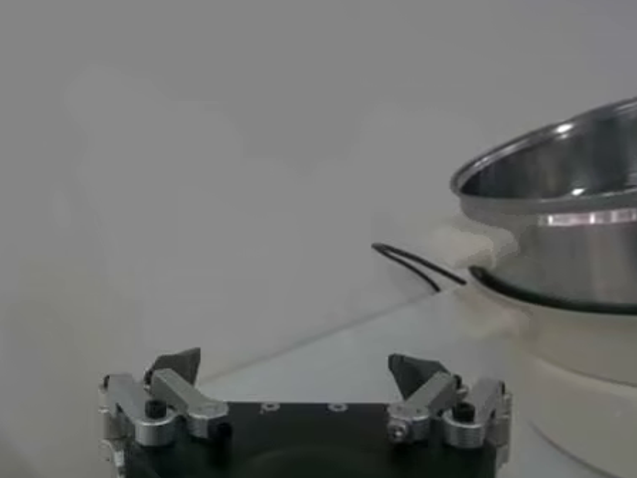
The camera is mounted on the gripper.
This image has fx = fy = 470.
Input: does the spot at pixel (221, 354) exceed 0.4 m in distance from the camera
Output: Yes.
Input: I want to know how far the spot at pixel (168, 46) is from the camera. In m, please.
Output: About 0.567 m.
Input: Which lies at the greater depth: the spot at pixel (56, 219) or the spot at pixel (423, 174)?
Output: The spot at pixel (423, 174).
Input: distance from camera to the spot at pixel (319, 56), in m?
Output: About 0.618 m.
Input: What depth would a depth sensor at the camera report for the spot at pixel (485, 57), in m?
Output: About 0.681 m.
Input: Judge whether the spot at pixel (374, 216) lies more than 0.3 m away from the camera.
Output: Yes.
